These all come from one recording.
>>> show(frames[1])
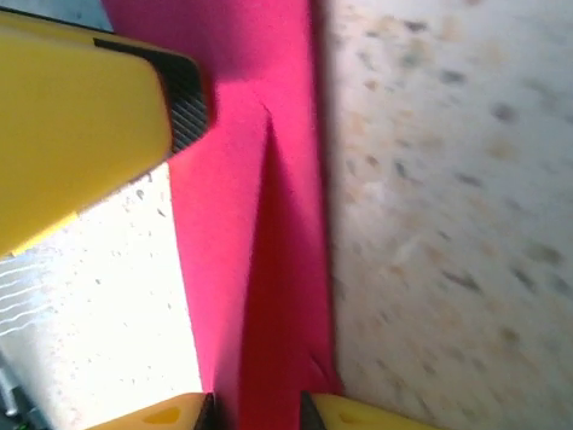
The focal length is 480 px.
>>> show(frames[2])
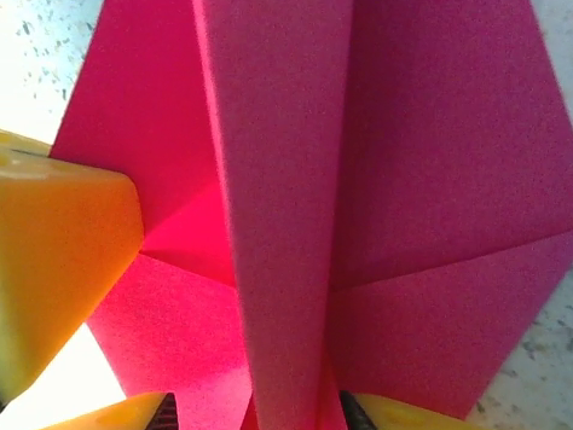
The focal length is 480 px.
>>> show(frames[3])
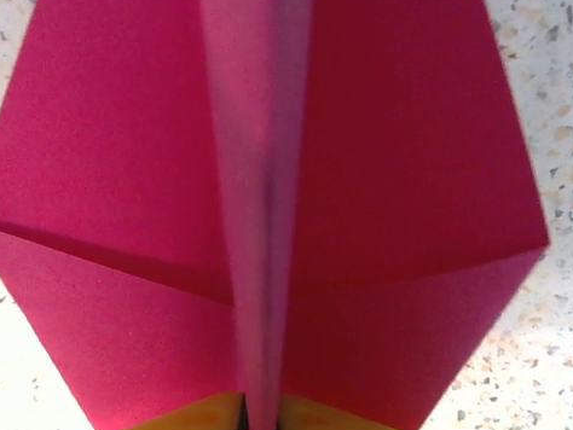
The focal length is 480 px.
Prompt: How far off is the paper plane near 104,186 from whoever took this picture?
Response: 9.2 centimetres

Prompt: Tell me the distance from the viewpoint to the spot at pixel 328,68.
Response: 8.8 centimetres

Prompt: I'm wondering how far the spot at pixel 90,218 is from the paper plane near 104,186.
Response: 0.7 centimetres

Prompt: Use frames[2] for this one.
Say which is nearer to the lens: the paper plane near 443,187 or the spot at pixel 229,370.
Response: the paper plane near 443,187

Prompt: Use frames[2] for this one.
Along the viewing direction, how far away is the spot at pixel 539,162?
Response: 7.3 centimetres

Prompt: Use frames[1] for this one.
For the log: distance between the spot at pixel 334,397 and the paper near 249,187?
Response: 4.2 centimetres

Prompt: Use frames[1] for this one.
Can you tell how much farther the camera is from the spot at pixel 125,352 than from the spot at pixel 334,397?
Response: 10.1 centimetres

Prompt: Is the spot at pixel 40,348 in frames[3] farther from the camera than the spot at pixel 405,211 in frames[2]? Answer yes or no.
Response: yes

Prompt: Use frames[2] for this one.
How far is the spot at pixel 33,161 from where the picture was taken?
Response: 7.4 centimetres

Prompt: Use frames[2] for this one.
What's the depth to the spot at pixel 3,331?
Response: 6.0 centimetres

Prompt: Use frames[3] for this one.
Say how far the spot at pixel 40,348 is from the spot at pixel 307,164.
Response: 7.7 centimetres

